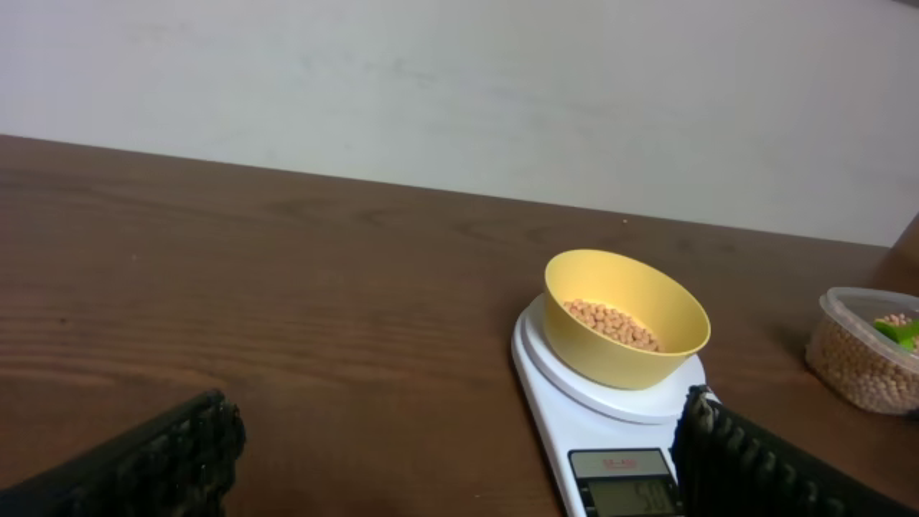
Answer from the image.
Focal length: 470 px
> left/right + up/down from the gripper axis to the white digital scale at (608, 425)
94 millimetres to the right, then 156 millimetres down
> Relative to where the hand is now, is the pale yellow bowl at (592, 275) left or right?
right
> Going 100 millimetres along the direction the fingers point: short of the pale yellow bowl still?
yes
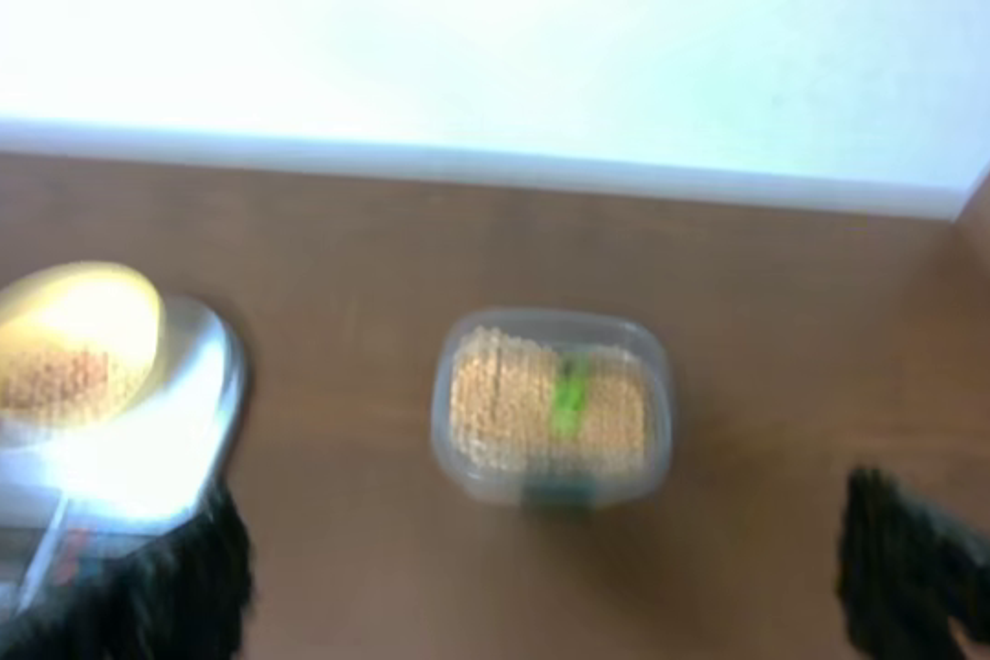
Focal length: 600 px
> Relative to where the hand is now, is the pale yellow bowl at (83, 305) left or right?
left
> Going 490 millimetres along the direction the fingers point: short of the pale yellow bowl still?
no
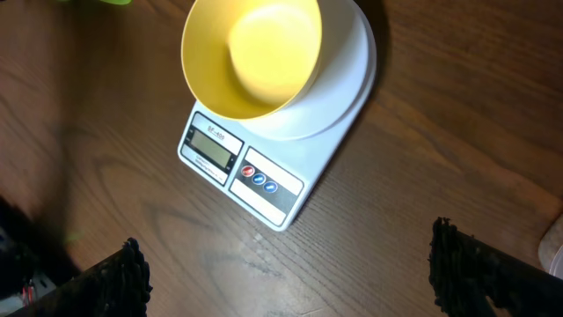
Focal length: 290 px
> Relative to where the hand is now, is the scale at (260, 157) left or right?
left
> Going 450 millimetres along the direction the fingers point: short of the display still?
no
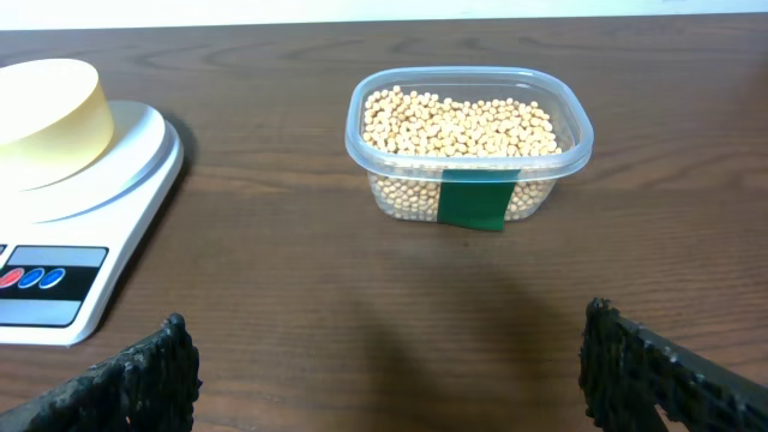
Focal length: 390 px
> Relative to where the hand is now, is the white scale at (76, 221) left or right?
left
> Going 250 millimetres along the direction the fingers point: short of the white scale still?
no
